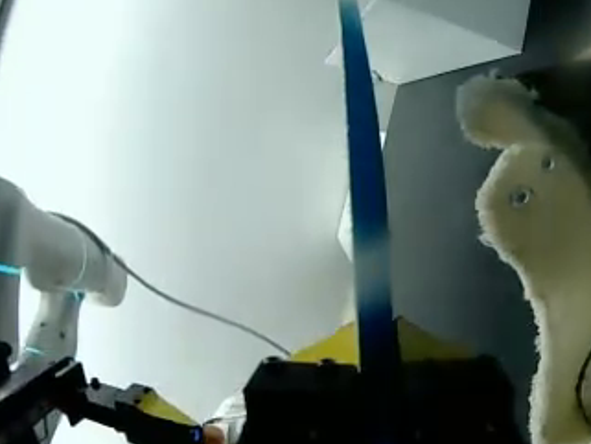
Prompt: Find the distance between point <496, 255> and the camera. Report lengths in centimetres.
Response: About 28.1cm

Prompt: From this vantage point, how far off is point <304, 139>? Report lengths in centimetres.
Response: About 139.0cm

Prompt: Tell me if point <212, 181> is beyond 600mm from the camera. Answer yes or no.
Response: Yes

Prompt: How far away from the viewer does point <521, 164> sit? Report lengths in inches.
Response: About 5.3in

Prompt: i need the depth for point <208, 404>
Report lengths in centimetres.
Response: About 154.3cm

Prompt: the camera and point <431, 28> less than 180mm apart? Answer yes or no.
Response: No

